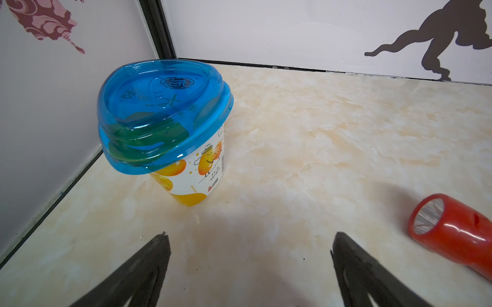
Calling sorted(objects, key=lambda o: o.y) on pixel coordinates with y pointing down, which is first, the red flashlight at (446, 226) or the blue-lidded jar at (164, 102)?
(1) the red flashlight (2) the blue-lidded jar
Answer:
2
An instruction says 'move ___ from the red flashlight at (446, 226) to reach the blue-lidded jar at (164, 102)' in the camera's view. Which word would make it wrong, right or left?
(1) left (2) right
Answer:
2
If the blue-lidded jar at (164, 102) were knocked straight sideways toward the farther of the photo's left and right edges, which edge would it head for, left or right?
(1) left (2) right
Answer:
2
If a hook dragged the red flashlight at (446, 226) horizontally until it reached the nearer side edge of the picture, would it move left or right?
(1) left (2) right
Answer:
2
